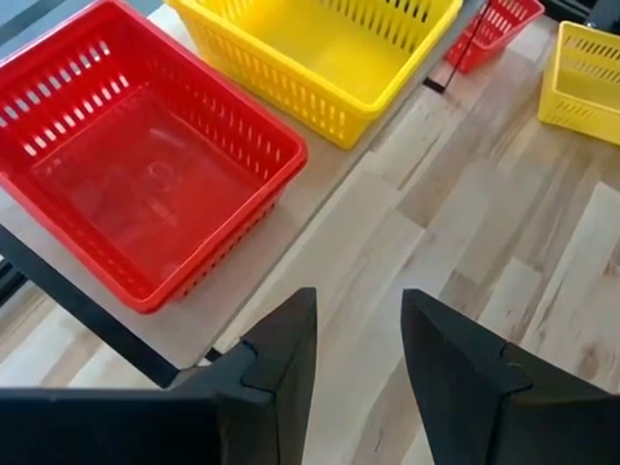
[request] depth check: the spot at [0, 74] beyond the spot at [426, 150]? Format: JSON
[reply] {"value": false}
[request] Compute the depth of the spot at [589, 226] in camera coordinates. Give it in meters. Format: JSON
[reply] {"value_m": 0.441}
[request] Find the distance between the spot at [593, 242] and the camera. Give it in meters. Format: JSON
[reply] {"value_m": 0.435}
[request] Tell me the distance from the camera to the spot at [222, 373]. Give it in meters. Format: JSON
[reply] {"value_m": 0.063}
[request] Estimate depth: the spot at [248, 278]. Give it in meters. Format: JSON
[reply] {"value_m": 0.252}
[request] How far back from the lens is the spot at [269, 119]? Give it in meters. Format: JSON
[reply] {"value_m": 0.224}
